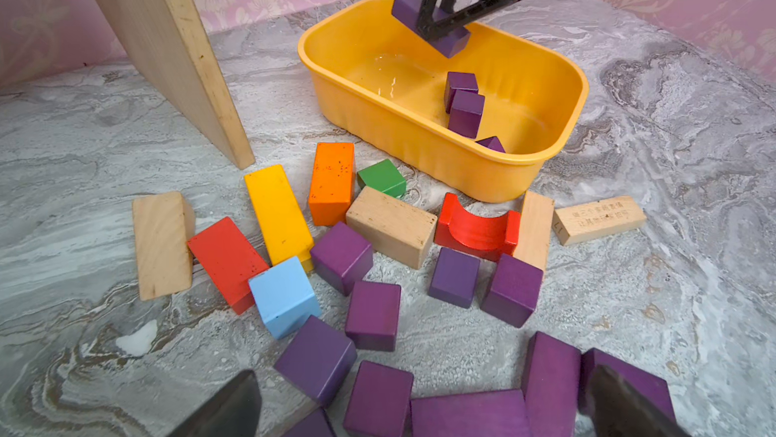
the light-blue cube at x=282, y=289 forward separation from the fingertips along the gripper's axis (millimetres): 90
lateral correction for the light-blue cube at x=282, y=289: left
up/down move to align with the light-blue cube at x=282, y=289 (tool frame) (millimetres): down: 49
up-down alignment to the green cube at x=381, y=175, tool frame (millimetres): down: 26
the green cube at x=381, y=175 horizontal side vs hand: left
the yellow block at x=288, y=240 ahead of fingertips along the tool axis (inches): 5.2
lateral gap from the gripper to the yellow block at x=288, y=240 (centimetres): left: 9.6
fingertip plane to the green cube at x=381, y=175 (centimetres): 19.1
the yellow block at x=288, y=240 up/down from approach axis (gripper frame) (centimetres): down: 4.6
